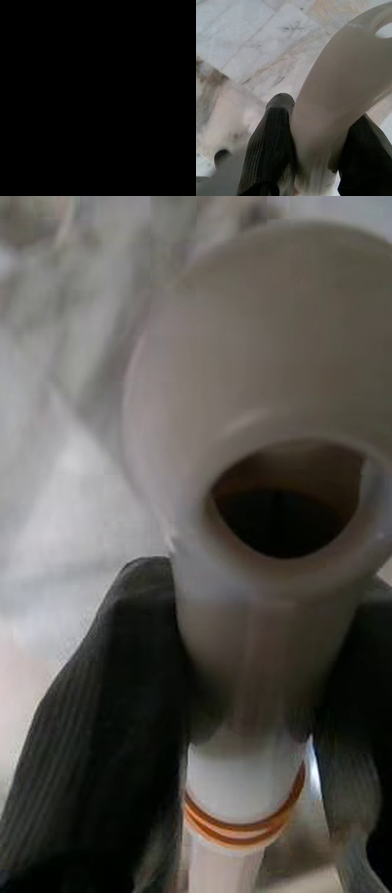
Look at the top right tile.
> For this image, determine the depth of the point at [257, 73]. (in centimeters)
Approximately 66.8 centimeters.
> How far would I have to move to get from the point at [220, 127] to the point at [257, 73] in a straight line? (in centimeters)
Approximately 25.8 centimeters.
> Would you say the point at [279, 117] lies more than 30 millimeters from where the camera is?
Yes.
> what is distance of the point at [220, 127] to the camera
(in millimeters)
Approximately 635 millimeters.
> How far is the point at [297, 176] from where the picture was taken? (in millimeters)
Approximately 69 millimeters.
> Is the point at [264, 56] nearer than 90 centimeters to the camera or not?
Yes.
